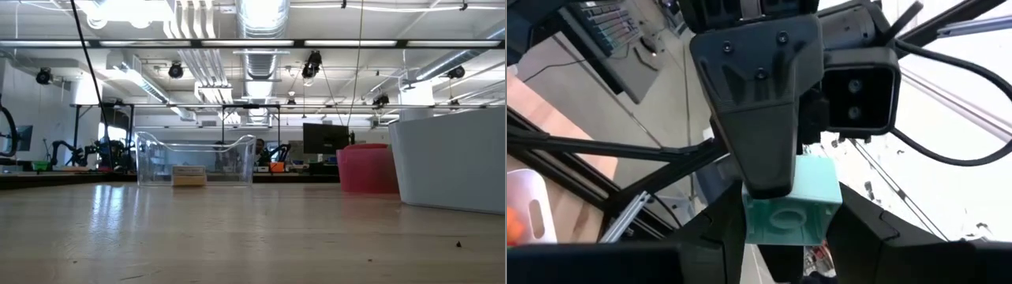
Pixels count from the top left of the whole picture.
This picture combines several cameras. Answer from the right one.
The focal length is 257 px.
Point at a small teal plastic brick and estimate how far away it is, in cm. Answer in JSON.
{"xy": [790, 210], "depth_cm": 8.6}
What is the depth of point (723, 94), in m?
0.101
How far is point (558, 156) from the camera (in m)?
0.506
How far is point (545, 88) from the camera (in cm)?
176.6
